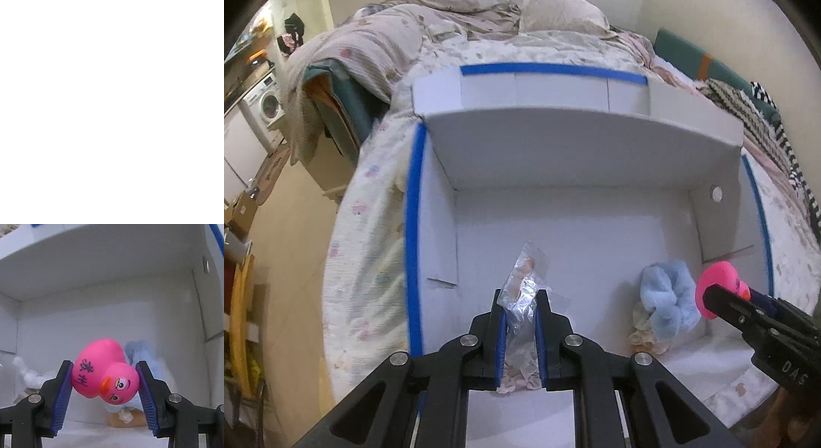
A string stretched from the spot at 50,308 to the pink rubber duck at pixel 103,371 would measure 22.2 centimetres.
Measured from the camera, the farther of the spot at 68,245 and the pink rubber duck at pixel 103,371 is the spot at 68,245.
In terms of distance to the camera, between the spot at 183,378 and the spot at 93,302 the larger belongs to the spot at 93,302.
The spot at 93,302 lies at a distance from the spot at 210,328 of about 17.3 centimetres.
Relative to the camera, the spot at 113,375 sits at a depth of 9.7 centimetres.
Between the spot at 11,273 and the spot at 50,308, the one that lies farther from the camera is the spot at 50,308.
